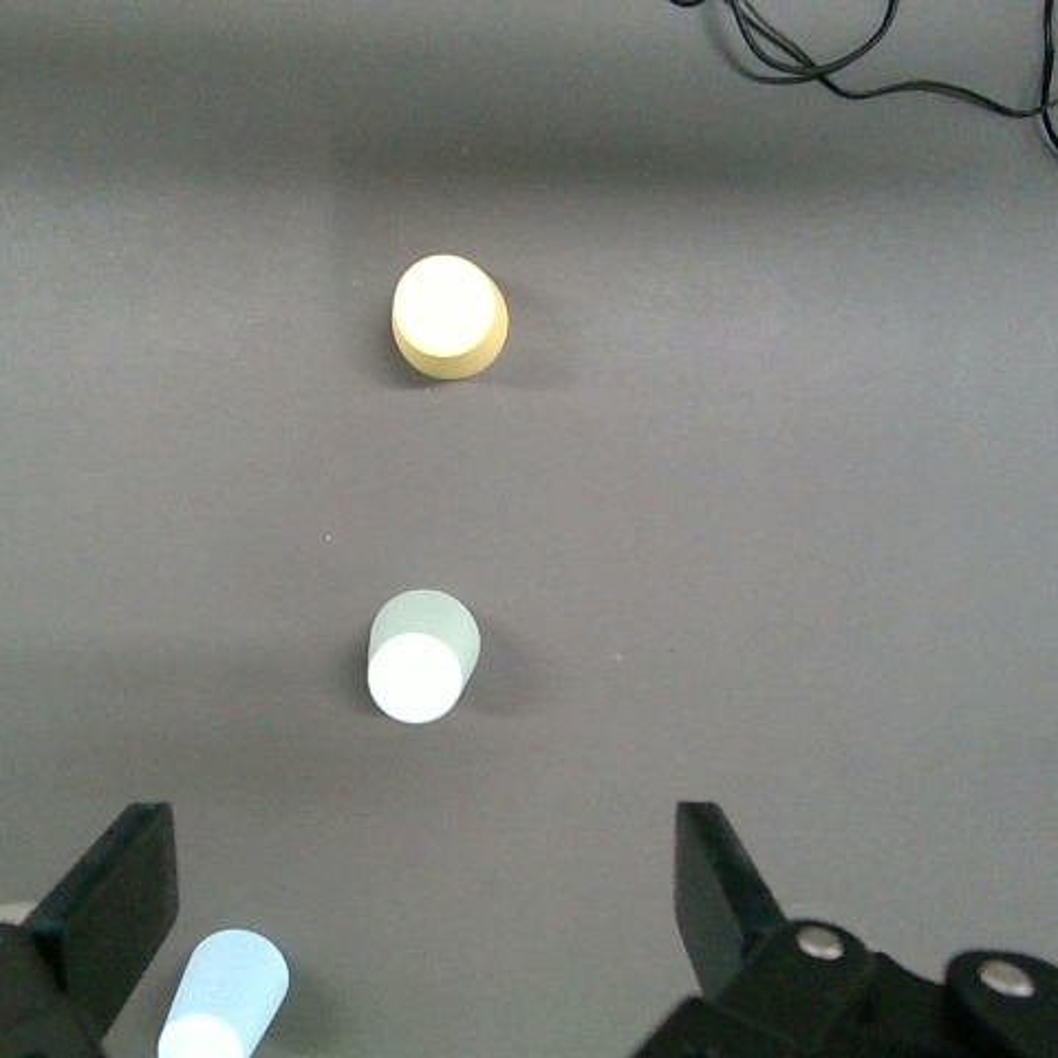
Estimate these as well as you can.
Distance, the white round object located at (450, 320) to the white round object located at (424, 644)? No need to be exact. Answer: 0.19 m
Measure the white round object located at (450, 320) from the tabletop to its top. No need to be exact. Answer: 0.09 m
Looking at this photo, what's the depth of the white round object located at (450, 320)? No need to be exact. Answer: 0.48 m
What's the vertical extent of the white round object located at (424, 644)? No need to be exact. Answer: 0.09 m
